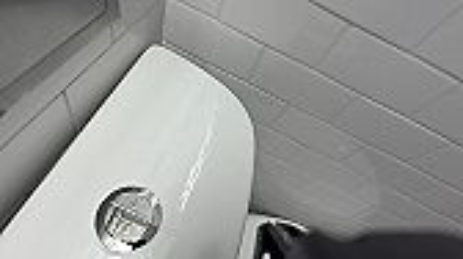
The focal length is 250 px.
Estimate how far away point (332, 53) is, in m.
0.336
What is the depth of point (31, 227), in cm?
21.9
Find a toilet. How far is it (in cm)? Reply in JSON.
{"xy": [141, 197], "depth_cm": 25.6}
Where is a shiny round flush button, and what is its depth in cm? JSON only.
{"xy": [128, 213], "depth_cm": 24.4}
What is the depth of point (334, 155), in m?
0.478
